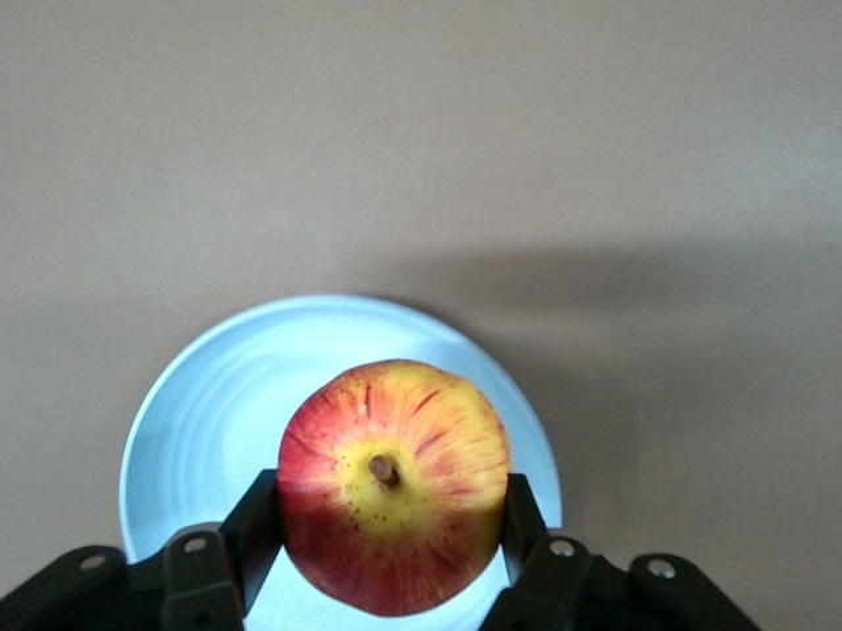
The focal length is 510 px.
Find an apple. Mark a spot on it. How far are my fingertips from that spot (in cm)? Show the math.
Where the fingertips would meet: at (393, 513), depth ~ 16.4 cm
Apple: at (392, 447), depth ~ 13.6 cm
Ahead = object depth - fingertip depth = 13.6 - 16.4 = -2.8 cm
Right of the fingertips ~ 0.2 cm
Down from the fingertips ~ -2.8 cm
Total distance = sqrt(ahead**2 + right**2 + down**2) = sqrt((-2.8)**2 + 0.2**2 + (-2.8)**2) = 4.0 cm
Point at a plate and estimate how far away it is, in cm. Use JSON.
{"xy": [209, 408], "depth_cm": 24.0}
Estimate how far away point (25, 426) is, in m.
0.259
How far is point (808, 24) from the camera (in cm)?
21.4
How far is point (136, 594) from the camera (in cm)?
10.3
